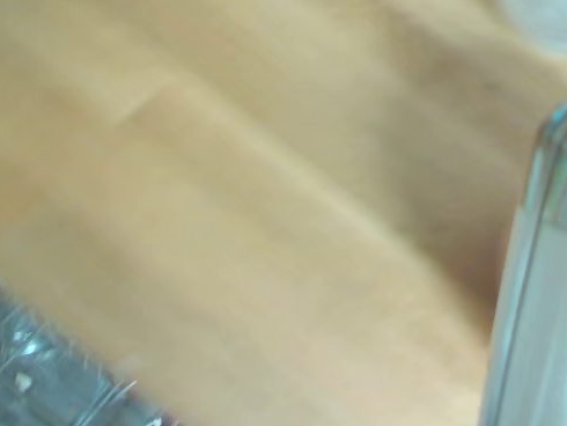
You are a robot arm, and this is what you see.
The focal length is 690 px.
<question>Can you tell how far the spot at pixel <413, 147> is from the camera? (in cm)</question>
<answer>43.2 cm</answer>
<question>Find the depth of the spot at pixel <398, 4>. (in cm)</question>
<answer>47.6 cm</answer>
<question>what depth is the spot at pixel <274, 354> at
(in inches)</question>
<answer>15.0 in</answer>
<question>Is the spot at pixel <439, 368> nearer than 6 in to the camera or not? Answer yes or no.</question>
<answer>no</answer>
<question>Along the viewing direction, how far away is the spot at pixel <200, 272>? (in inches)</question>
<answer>15.3 in</answer>
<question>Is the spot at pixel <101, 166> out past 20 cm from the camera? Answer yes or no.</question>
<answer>yes</answer>
